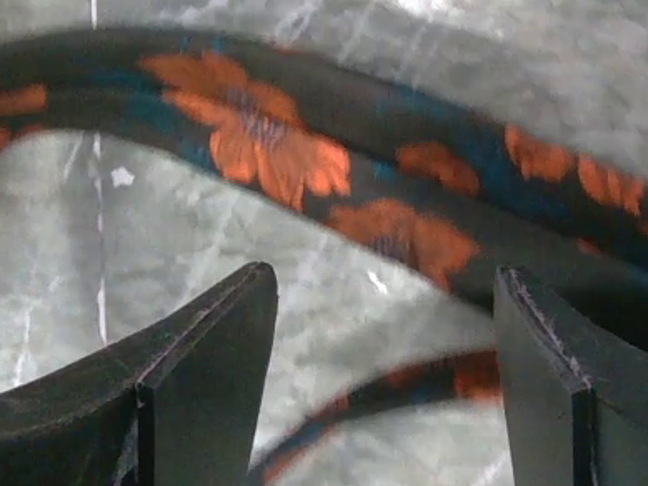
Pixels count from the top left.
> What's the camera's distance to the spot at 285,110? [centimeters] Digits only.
17.9
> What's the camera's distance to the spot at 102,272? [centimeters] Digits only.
24.4
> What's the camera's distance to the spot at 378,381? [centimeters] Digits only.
21.2
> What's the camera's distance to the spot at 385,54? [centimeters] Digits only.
17.6
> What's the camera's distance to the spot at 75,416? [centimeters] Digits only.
7.6
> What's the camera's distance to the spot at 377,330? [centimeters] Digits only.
20.6
